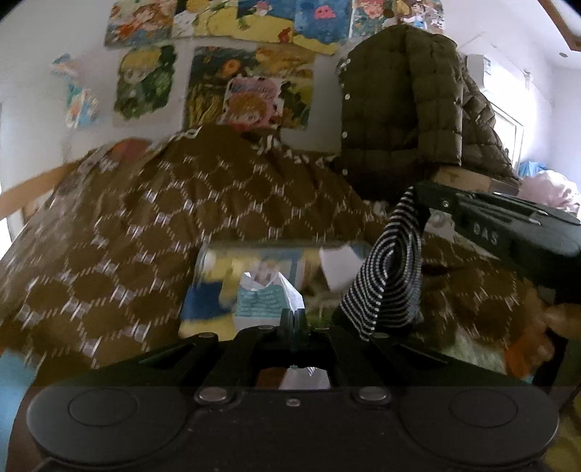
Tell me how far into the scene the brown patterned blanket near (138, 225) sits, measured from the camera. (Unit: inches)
18.7 in

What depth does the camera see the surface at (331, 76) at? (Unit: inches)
40.3 in

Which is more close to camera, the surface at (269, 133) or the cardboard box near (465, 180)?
the cardboard box near (465, 180)

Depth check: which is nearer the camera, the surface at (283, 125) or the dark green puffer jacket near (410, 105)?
the dark green puffer jacket near (410, 105)

